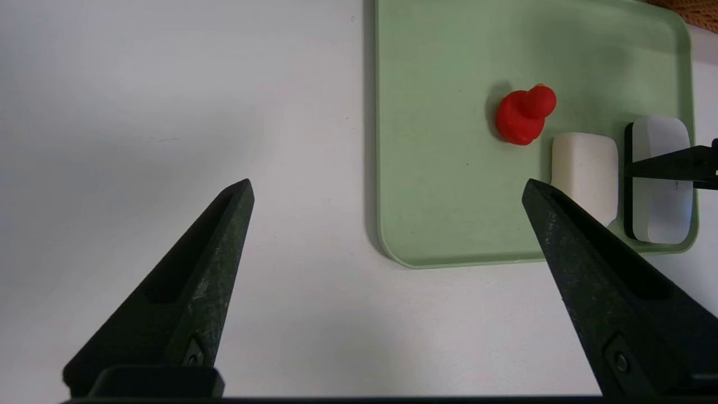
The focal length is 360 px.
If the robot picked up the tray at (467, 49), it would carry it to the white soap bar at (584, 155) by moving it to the right in the frame.
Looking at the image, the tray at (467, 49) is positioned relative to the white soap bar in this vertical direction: up.
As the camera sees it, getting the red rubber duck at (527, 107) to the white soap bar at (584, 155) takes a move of 6.2 centimetres to the right, 3.7 centimetres down and 2.1 centimetres forward.
